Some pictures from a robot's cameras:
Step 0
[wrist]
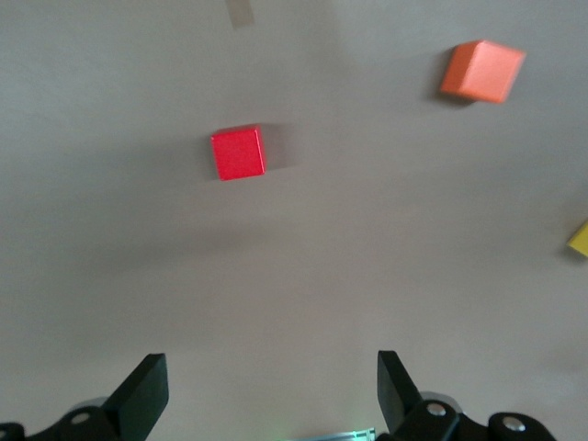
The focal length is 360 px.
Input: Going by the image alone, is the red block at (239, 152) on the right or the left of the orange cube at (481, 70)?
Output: Left.
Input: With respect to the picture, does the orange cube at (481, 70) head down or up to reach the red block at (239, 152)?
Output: Down.
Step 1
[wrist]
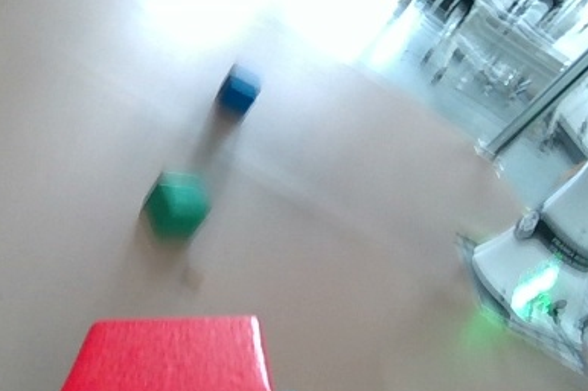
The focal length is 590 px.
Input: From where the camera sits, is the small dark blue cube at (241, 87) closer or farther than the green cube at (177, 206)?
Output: Farther.
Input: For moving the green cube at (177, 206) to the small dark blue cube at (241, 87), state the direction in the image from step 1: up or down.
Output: Up.
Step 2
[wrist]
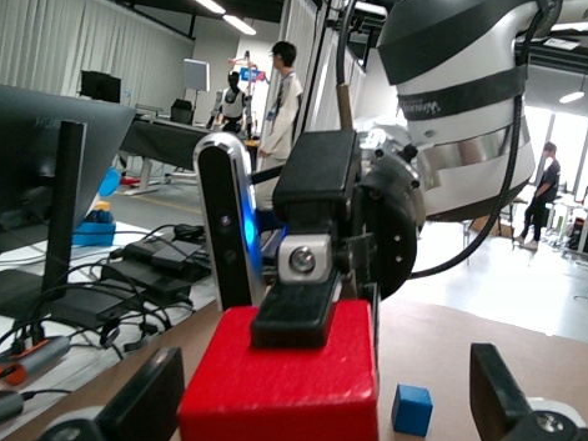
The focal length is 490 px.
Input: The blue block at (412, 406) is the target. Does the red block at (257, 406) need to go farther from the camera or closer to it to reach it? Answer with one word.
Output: Farther.
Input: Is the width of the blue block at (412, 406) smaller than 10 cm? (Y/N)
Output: Y.
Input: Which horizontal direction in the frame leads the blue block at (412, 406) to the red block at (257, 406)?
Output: Left.
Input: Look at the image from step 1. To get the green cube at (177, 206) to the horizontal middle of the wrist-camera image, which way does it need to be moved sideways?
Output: Right.
